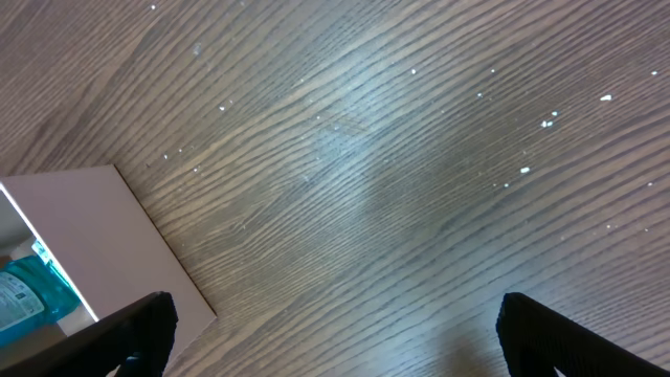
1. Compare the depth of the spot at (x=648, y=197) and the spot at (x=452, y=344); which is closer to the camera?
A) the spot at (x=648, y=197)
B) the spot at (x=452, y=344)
A
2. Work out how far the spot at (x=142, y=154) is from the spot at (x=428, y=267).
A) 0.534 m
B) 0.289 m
B
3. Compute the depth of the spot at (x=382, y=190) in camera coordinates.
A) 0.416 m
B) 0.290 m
B
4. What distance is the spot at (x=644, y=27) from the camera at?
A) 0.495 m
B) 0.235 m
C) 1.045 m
B
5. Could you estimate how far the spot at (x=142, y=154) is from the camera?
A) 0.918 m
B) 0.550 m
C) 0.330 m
C
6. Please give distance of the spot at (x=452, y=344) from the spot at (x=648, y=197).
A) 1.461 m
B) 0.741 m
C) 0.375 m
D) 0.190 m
D
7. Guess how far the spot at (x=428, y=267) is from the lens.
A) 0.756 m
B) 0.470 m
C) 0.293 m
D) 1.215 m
C
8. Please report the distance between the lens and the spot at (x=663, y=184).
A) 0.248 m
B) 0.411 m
A
